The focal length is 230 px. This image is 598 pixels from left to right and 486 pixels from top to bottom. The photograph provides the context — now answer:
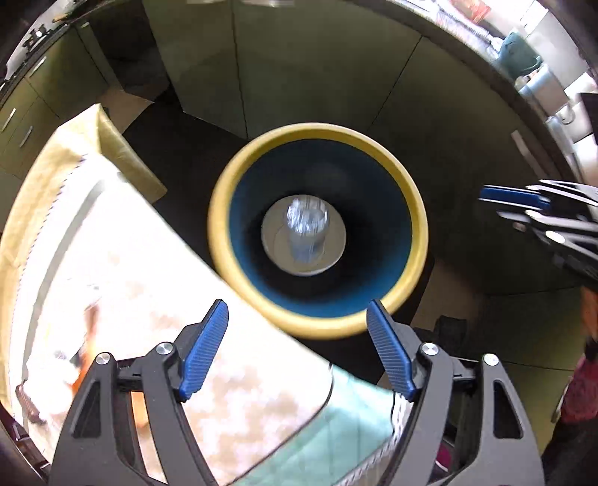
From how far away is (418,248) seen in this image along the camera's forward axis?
225mm

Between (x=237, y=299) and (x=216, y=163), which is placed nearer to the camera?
(x=237, y=299)

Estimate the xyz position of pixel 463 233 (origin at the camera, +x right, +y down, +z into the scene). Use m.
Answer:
(0.544, -0.037, 0.606)

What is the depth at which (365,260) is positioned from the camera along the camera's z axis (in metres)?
0.316

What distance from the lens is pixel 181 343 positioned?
76 millimetres

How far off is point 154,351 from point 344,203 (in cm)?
32.8

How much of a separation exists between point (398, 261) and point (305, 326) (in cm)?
13.4

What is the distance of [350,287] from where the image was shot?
0.303 m

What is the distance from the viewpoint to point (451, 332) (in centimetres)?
86.4

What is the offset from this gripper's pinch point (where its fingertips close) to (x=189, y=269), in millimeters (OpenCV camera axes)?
(-85, -15, 38)

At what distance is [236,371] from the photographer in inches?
5.77

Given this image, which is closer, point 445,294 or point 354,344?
point 354,344

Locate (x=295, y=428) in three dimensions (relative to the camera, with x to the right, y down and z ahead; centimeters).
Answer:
(-0.1, 14.7, 14.0)

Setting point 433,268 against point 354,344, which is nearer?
point 354,344

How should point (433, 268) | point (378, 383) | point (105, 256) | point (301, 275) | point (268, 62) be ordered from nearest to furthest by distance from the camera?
point (105, 256)
point (301, 275)
point (268, 62)
point (378, 383)
point (433, 268)

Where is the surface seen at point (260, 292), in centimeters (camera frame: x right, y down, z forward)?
(-3.5, 4.5, 21.4)

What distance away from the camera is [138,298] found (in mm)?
148

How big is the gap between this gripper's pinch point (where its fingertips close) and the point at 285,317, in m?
0.077

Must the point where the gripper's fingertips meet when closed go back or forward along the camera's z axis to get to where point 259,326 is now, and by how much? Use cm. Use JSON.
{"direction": "forward", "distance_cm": 4.4}

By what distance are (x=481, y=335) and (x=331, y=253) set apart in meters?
1.171

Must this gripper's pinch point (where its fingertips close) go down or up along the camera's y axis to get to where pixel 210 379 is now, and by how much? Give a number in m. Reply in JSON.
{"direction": "down", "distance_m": 0.066}

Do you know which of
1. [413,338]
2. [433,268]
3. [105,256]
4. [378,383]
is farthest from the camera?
[433,268]

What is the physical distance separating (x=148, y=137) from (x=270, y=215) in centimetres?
102.8

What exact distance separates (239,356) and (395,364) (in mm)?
115

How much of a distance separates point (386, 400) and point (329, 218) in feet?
0.903

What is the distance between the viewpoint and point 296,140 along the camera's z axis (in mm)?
250

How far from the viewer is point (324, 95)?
0.466 meters
